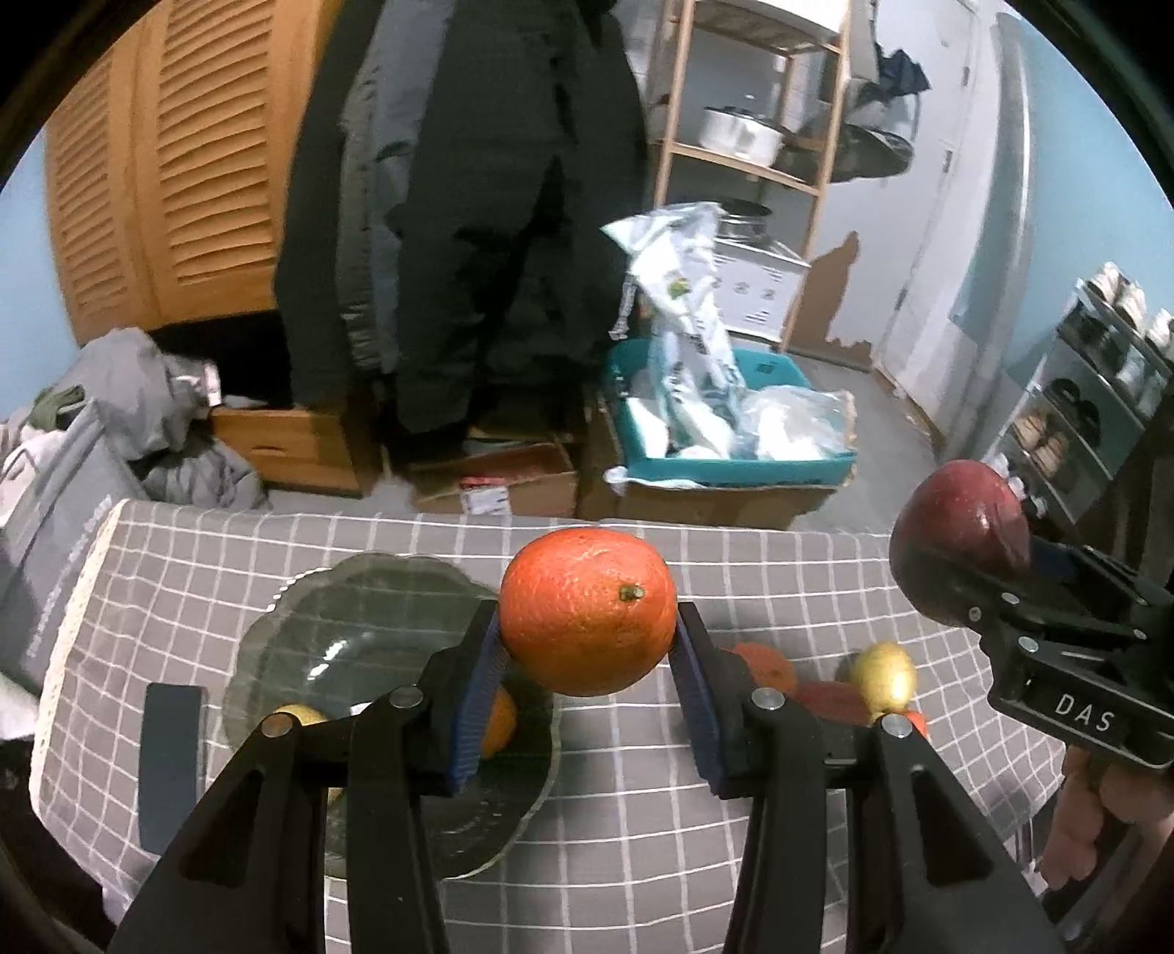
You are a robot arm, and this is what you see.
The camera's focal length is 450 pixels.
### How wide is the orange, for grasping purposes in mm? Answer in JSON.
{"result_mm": 41}

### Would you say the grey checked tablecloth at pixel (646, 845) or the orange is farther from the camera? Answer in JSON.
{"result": "grey checked tablecloth"}

